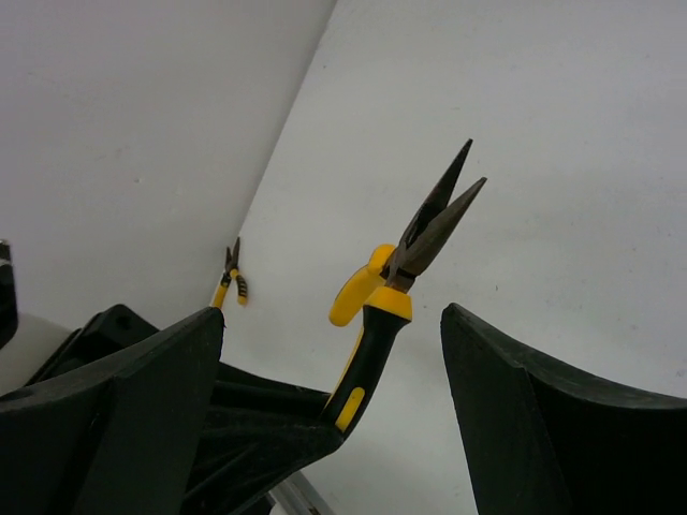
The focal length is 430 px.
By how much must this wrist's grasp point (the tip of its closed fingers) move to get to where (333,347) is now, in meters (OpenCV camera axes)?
(-0.009, 0.077, 0.324)

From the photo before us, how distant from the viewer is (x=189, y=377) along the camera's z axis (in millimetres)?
117

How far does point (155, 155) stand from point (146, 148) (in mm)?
15

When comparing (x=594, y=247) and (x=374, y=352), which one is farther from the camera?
(x=594, y=247)

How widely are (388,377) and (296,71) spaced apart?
60.2 centimetres

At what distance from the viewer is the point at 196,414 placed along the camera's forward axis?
0.403 ft

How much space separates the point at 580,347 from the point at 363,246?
25.8cm

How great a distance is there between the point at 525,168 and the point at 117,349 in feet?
1.086

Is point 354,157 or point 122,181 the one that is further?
point 122,181

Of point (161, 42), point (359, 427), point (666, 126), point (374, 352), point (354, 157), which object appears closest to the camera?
point (374, 352)

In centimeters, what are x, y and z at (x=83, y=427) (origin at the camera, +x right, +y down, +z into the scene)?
(-4.4, 2.8, 7.1)

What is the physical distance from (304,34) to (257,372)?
596mm

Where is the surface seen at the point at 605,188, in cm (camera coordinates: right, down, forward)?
(19.0, -5.3, 30.6)

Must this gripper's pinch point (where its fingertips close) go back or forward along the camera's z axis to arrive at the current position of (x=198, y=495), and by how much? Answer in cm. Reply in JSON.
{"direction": "forward", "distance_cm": 4.2}

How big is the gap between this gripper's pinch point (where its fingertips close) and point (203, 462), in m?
0.099

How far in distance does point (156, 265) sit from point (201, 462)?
0.583m

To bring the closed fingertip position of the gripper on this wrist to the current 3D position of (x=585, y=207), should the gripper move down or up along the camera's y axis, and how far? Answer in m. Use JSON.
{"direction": "up", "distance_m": 0.059}

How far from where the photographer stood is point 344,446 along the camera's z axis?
41.6 cm

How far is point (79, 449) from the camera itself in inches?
2.75

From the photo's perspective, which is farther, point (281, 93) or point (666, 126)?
point (281, 93)

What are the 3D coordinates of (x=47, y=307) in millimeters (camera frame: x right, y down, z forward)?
(-447, 70, 630)

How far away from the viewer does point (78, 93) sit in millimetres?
597

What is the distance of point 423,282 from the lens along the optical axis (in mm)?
406

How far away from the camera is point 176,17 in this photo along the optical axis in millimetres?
646

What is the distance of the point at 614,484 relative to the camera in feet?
0.189

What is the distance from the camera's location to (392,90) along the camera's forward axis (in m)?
0.545

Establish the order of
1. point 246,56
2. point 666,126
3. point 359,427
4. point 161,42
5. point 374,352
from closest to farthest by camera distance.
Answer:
point 374,352 → point 666,126 → point 359,427 → point 161,42 → point 246,56
